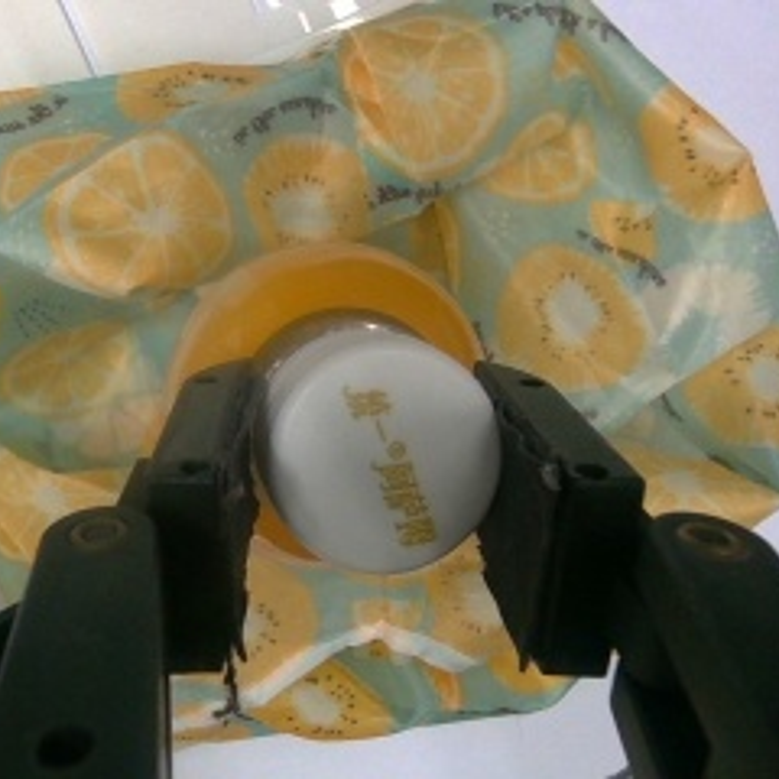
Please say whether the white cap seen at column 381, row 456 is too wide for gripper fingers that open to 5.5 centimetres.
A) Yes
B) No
B) No
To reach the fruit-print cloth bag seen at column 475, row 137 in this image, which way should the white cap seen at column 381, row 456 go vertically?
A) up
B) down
A) up
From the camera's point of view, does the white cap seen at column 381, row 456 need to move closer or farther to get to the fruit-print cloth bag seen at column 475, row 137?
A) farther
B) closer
A) farther
